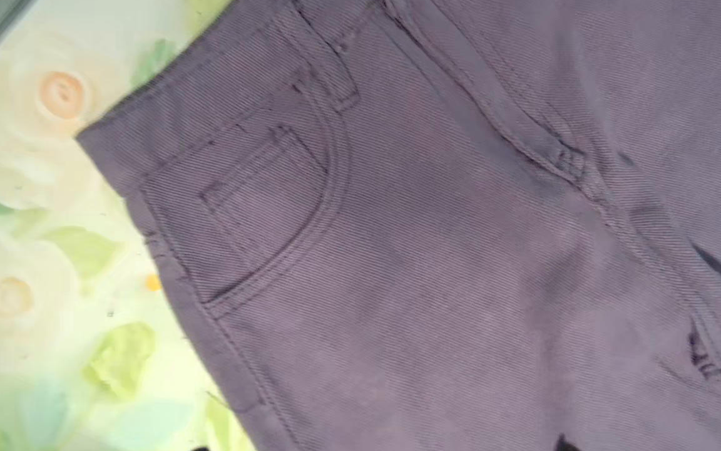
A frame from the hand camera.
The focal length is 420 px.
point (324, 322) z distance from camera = 220 millimetres
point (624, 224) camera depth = 227 millimetres
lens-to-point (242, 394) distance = 218 millimetres
